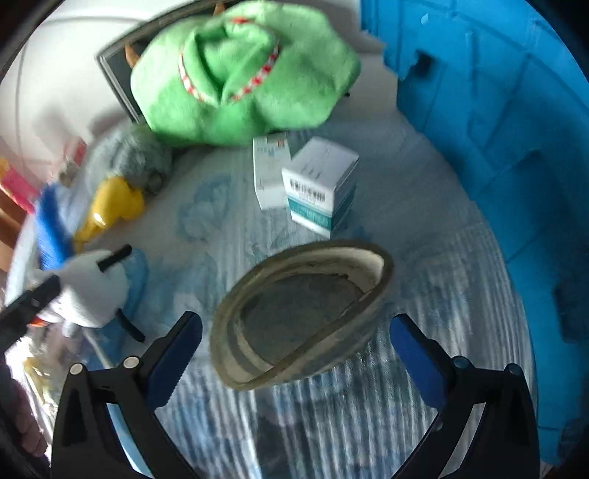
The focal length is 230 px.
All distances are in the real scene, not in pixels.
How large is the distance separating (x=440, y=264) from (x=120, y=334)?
0.910 ft

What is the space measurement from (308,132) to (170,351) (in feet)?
0.72

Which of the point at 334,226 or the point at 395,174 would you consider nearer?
the point at 334,226

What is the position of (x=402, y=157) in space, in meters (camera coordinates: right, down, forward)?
(0.108, -0.092, 0.194)

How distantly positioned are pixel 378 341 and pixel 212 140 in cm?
23.1

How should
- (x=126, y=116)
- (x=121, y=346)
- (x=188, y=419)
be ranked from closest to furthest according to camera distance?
(x=188, y=419) < (x=121, y=346) < (x=126, y=116)

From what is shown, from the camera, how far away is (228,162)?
0.692ft

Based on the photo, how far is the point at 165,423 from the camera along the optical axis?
0.12m

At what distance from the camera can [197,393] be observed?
131 mm

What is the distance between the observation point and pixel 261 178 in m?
0.16

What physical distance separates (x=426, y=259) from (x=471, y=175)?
3.93 inches

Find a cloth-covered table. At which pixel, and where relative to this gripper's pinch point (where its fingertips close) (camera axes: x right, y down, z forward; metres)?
(434, 280), offset (0.106, -0.013, 0.017)

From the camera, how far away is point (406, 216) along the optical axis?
0.555ft

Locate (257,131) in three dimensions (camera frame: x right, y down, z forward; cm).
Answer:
(-3.5, -11.4, 19.7)

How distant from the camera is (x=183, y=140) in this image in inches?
7.54

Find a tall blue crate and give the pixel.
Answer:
(515, 122)

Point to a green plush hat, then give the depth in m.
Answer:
(239, 74), 0.136 m

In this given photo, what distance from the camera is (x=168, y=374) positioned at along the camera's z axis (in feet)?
0.23

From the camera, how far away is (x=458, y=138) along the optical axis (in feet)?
0.49

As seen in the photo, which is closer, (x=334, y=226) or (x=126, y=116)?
(x=334, y=226)
